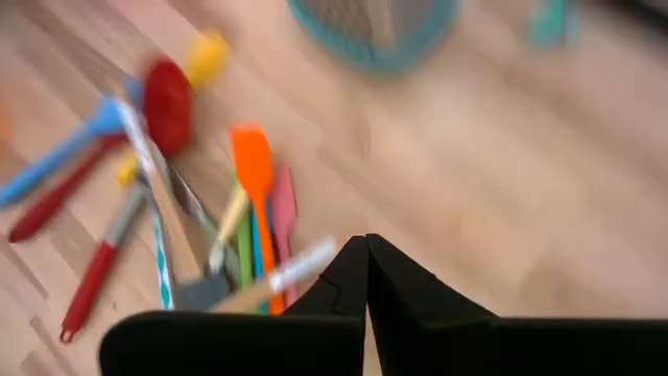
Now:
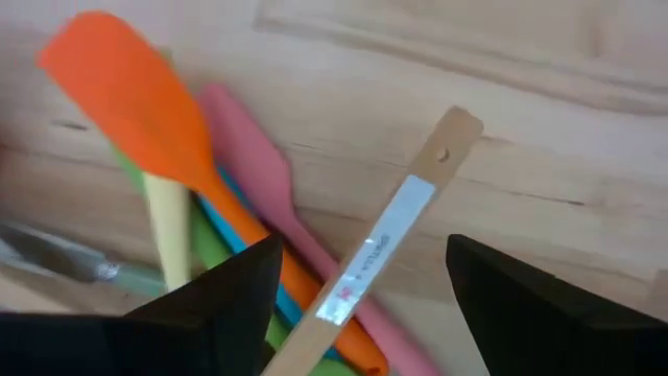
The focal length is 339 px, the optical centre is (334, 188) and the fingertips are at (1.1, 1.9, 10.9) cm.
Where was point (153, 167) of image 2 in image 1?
[244, 185]
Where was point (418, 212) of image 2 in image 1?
[326, 251]
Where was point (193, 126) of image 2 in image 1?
[265, 178]
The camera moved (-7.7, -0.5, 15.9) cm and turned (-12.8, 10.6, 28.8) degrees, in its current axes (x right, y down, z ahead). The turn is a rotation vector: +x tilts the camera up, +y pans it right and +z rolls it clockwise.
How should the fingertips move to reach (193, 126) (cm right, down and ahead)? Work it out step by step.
In image 1: (265, 178)
Lens distortion: small
With the camera's turn undone = (265, 178) rotated by (12.8, -10.6, -28.8) degrees = (181, 155)
Disparity in y = 155 - 126 = 29 px
Pixels from centre = 155 - 188 = -33 px
Depth = (focal length * move down - pixels from centre * move ahead) / disparity = (339 * (-0.5) - (-33) * 15.9) / 29 = (-169.5 - (-524.7)) / 29 = 355.2 / 29 = 12.2 cm
Right of the camera = (x - centre x) * depth / focal length = (193 - 334) * 12.2 / 339 = -5.1 cm
Down from the camera = (y - centre y) * depth / focal length = (126 - 188) * 12.2 / 339 = -2.2 cm
From the fingertips = (right, down, depth) - fingertips = (-5.1, -2.2, 12.2) - (1.1, 1.9, 10.9) = (-6.2, -4.1, 1.3) cm
Is that point where the fingertips would close? no
